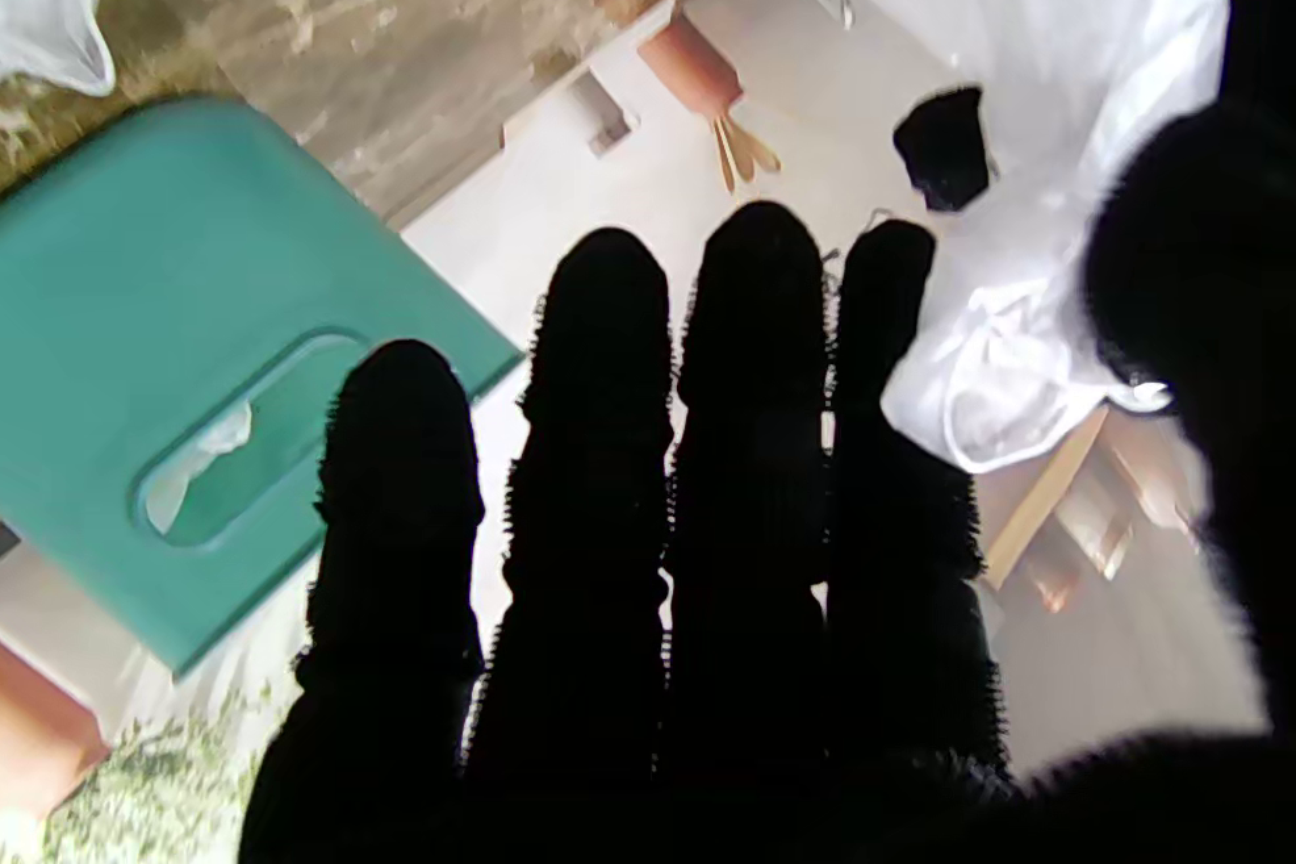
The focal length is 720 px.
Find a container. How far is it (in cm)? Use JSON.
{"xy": [113, 313], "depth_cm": 21.7}
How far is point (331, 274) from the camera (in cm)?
24.1
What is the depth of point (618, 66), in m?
0.695
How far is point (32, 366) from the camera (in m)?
0.210
